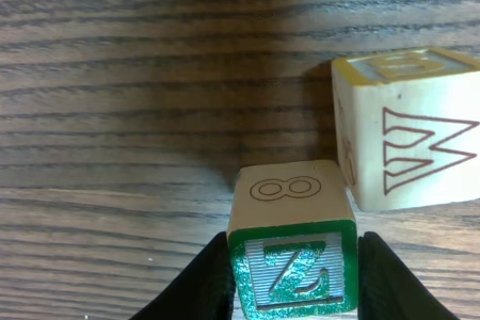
In the camera's picture, would you move the gripper up or down to point at the whitish block at pixel (292, 233)? Answer: up
How far is the whitish block at pixel (292, 233) from where the picture was taken? Roughly is fine. Answer: approximately 8 centimeters
